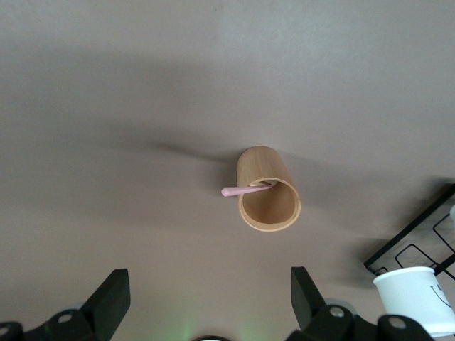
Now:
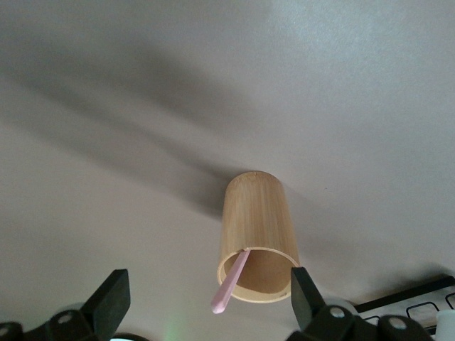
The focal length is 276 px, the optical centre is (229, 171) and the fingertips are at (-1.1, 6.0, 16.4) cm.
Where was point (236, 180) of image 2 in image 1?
[240, 158]
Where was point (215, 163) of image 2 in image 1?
[221, 152]
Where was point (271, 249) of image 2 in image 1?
[266, 178]
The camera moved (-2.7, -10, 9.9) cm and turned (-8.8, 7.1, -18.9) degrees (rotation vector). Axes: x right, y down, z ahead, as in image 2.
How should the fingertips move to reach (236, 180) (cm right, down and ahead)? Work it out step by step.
Same point in image 1: (240, 158)
Lens distortion: small
Without the rotation = (240, 158) rotated by (8.8, -7.1, 18.9) degrees = (217, 114)
Shift in y = 114 - 180 = -66 px
Pixels from centre = 114 - 171 = -57 px
Depth = (focal length * move down - pixels from centre * move ahead) / shift = (276 * (-10) - (-57) * 9.9) / (-66) = (-2760 - (-564.3)) / (-66) = -2195.7 / (-66) = 33.3 cm
Right of the camera = (x - centre x) * depth / focal length = (236 - 229) * 33.3 / 276 = 0.8 cm
Down from the camera = (y - centre y) * depth / focal length = (180 - 171) * 33.3 / 276 = 1.1 cm
From the fingertips = (right, down, depth) - fingertips = (0.8, 1.1, 33.3) - (-1.1, 6.0, 16.4) = (1.9, -4.9, 16.9) cm
Between the fingers? no
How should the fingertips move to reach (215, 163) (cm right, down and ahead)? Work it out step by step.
Same point in image 1: (221, 152)
Lens distortion: small
Without the rotation = (221, 152) rotated by (8.8, -7.1, 18.9) degrees = (200, 102)
Shift in y = 102 - 163 = -61 px
Pixels from centre = 102 - 171 = -69 px
Depth = (focal length * move down - pixels from centre * move ahead) / shift = (276 * (-10) - (-69) * 9.9) / (-61) = (-2760 - (-683.1)) / (-61) = -2076.9 / (-61) = 34.0 cm
Right of the camera = (x - centre x) * depth / focal length = (215 - 229) * 34.0 / 276 = -1.7 cm
Down from the camera = (y - centre y) * depth / focal length = (163 - 171) * 34.0 / 276 = -1.0 cm
From the fingertips = (right, down, depth) - fingertips = (-1.7, -1.0, 34.0) - (-1.1, 6.0, 16.4) = (-0.6, -7.0, 17.6) cm
Between the fingers? no
